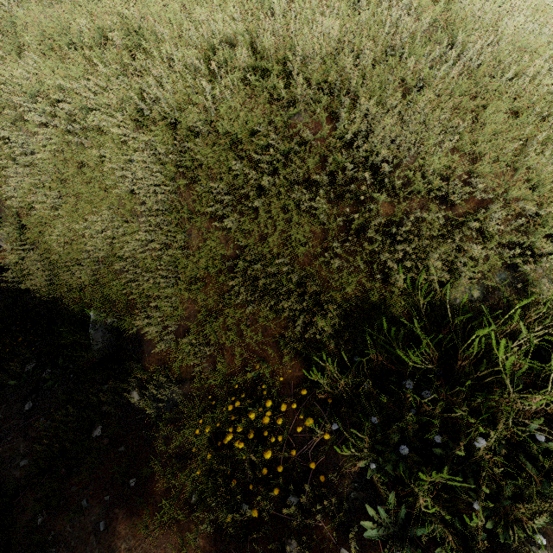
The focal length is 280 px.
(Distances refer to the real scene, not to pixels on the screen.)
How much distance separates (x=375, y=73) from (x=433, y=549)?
9.53 feet

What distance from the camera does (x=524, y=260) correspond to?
1.77 metres

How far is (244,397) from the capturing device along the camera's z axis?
2.30 metres

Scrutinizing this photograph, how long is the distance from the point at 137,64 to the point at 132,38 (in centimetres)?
22

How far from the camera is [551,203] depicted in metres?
1.65

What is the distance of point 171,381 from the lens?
2.62 metres

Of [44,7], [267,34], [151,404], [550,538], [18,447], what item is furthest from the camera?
[44,7]

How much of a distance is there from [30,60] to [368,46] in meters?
3.14

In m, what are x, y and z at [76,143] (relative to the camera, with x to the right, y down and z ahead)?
(-2.05, -1.37, 2.84)

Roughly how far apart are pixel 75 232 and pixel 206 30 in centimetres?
244

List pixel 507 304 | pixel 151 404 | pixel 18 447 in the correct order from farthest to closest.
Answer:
1. pixel 18 447
2. pixel 151 404
3. pixel 507 304

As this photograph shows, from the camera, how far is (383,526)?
1509 millimetres

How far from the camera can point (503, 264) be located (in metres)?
1.86

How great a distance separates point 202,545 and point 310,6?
12.7ft

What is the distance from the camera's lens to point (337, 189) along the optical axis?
1.96m

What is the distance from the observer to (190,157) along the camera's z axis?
2244 mm

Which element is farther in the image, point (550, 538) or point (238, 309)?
point (238, 309)

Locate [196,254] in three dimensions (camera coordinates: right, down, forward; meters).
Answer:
(-0.72, -0.20, 2.51)

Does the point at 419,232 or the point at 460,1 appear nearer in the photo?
the point at 419,232

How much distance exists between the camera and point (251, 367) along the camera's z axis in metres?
2.39

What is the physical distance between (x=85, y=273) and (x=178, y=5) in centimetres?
272

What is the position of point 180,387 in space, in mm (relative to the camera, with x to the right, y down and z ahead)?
(-888, 1024, 2549)

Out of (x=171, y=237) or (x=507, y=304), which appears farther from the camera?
(x=171, y=237)
